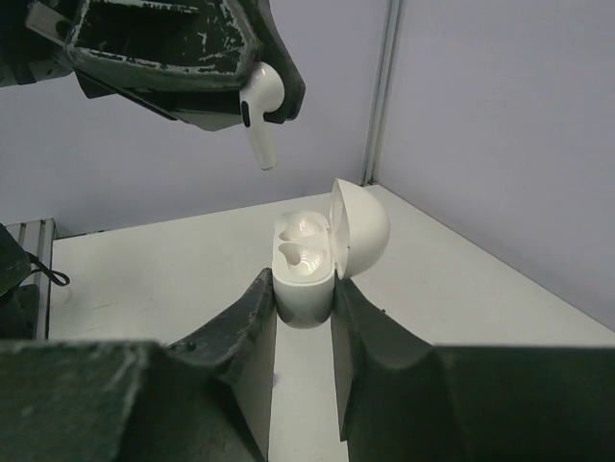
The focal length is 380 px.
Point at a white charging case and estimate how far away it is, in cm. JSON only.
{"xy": [314, 247], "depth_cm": 12.7}
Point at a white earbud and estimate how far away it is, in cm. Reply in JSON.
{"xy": [261, 96], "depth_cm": 10.9}
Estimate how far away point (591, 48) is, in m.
0.513
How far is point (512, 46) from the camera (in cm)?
60.6
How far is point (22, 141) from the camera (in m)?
0.615
